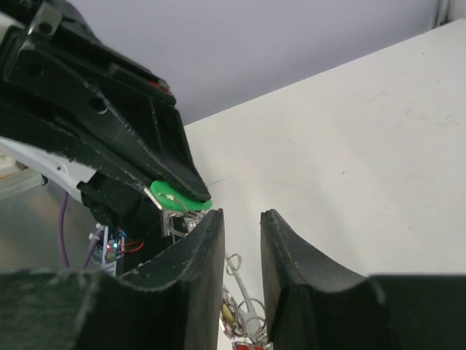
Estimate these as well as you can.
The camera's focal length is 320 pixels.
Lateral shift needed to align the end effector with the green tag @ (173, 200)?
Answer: 0.040 m left to line up with the green tag @ (173, 200).
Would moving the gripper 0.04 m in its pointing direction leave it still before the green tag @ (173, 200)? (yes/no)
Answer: no
